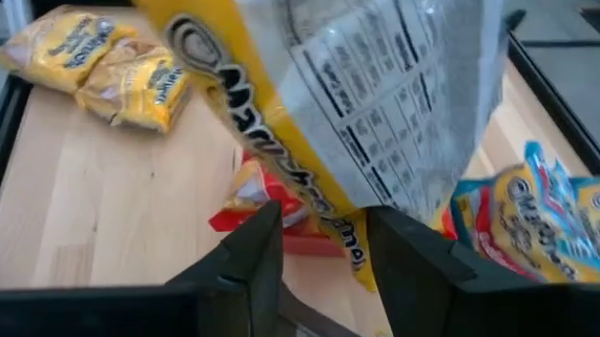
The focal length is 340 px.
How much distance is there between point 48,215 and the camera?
0.329 metres

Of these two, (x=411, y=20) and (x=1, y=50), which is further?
(x=1, y=50)

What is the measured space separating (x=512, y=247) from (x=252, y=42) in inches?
11.95

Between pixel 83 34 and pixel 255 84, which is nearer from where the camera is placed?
pixel 255 84

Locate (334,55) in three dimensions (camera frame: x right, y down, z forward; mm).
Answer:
(8, -26, 78)

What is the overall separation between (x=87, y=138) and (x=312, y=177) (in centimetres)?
37.5

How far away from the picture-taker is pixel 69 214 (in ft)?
1.090

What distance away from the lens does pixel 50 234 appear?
32.0 cm

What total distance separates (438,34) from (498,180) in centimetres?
25.5

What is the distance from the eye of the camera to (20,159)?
35.5cm

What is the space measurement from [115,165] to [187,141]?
8.1 cm

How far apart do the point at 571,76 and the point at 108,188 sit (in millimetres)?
2425

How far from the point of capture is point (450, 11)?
0.096 meters

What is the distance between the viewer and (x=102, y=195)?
0.347 m

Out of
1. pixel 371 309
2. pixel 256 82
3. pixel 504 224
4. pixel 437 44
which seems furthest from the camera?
pixel 371 309

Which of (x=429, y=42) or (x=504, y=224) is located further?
(x=504, y=224)

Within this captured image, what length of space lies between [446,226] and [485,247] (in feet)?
0.185

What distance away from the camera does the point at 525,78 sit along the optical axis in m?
0.550

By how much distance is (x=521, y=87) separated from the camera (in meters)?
0.543

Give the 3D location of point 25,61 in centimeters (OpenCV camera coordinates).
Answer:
(-31.2, -12.2, 37.8)

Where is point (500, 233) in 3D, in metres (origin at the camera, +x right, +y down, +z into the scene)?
(0.176, 0.057, 0.297)

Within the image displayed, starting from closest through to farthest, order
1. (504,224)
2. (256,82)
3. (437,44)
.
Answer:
(256,82)
(437,44)
(504,224)

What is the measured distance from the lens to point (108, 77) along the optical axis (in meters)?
0.380
